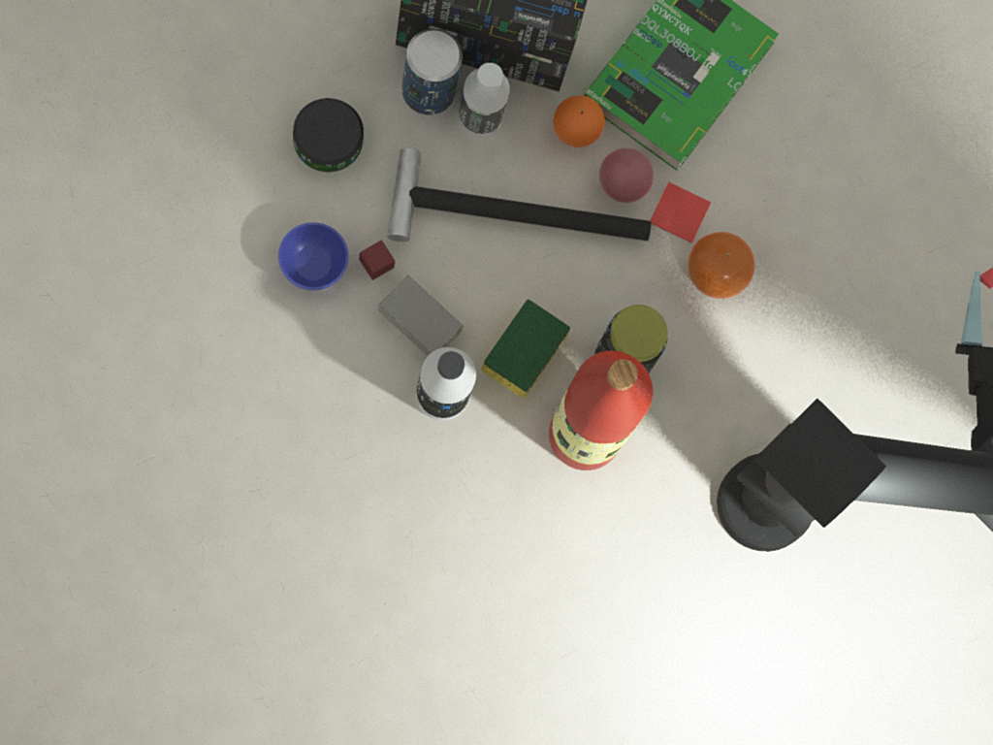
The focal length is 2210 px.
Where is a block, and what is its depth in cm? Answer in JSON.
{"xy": [420, 316], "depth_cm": 261.8}
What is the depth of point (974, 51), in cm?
279.5
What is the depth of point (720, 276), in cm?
262.2
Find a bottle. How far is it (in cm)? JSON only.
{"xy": [445, 383], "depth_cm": 249.8}
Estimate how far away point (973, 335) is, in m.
2.511
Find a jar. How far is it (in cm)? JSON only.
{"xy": [636, 335], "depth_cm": 252.6}
